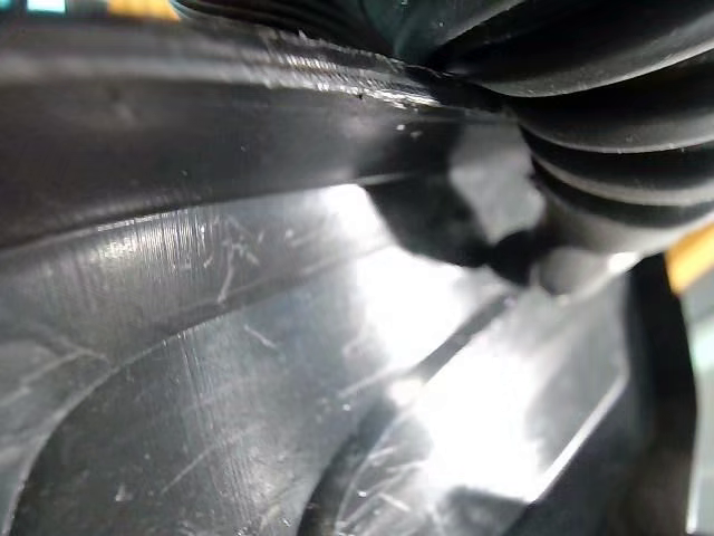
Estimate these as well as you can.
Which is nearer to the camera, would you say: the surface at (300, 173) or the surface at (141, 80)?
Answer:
The surface at (141, 80)
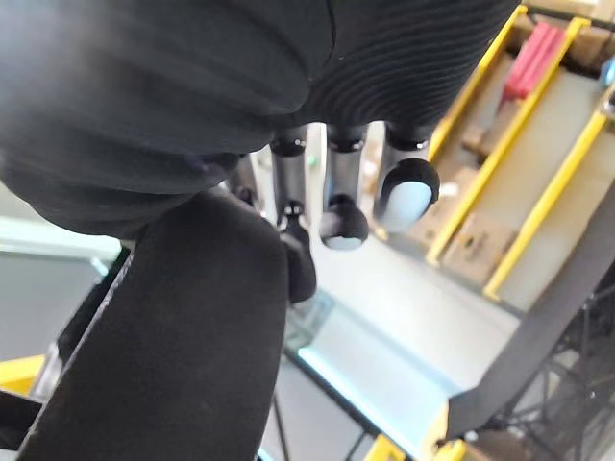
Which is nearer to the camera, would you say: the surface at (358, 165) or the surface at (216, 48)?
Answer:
The surface at (216, 48)
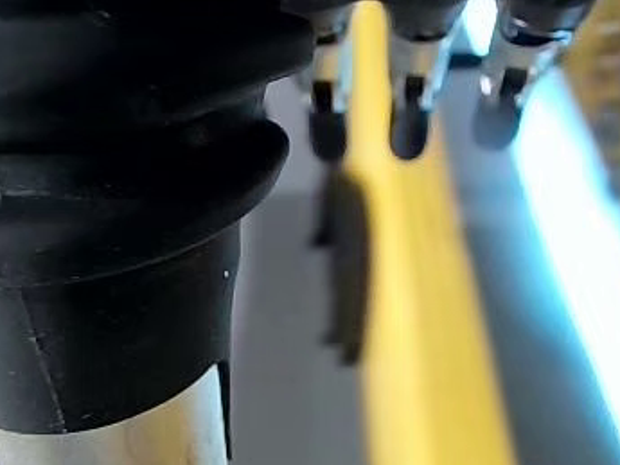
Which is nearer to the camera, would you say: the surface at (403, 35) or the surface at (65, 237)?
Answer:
The surface at (65, 237)
